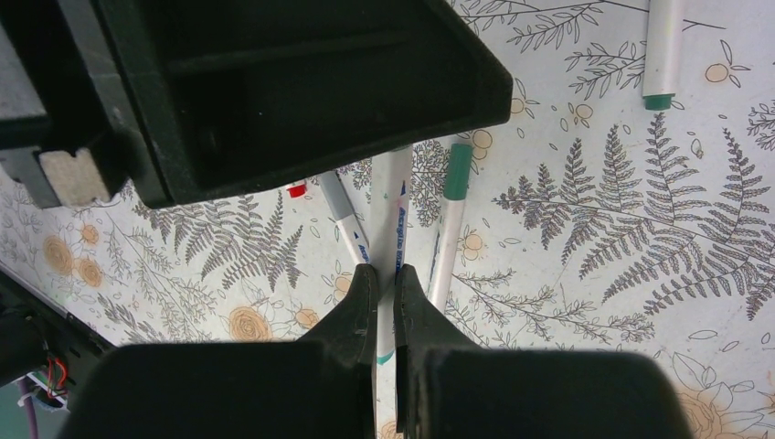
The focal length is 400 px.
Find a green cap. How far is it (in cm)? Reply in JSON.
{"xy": [456, 187], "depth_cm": 22.2}
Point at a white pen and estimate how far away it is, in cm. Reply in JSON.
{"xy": [663, 43], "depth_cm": 17.5}
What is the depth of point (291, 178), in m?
0.081
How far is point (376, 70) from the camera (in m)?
0.089
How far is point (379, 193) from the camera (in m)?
0.126
